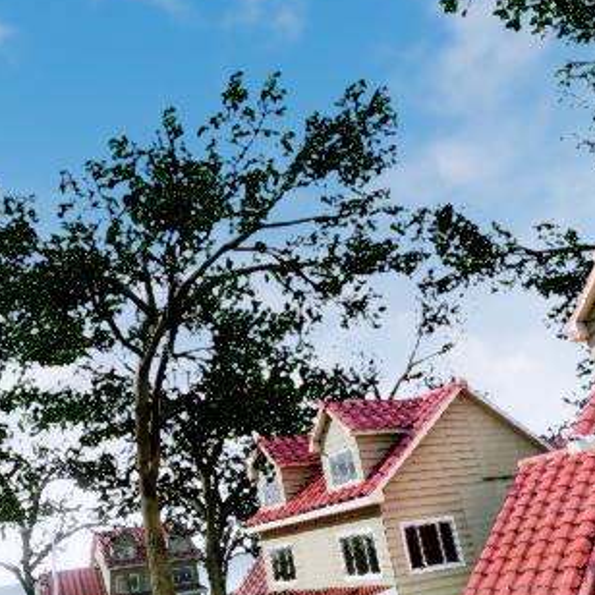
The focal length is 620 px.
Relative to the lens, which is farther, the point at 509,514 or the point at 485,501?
the point at 485,501

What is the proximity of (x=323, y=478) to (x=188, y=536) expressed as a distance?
38255mm

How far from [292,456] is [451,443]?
6.01m

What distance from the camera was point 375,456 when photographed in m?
18.7

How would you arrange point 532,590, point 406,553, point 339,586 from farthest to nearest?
point 339,586, point 406,553, point 532,590

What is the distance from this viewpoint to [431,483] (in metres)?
18.7

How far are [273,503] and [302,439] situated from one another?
2.77 meters

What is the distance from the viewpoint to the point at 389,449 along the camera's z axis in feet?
62.5

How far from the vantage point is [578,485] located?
15423 mm

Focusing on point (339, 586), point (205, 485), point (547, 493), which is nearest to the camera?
point (547, 493)

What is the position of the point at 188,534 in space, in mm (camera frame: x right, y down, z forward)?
(-9300, 20067, 49669)

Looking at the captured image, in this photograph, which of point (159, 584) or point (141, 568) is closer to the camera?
point (159, 584)

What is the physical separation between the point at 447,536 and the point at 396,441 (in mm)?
3057

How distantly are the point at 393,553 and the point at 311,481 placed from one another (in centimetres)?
560

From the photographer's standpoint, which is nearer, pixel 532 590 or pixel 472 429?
pixel 532 590

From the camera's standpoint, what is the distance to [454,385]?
67.6 ft

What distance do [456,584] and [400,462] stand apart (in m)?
3.72

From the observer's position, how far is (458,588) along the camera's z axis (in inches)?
691

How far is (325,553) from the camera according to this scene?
64.5ft

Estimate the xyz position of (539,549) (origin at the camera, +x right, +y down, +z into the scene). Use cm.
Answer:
(554, 596, 1460)

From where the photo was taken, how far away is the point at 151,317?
35.8 m

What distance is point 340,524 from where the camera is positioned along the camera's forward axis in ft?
62.4

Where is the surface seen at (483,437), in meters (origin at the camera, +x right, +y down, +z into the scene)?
(5.92, 4.69, 20.49)
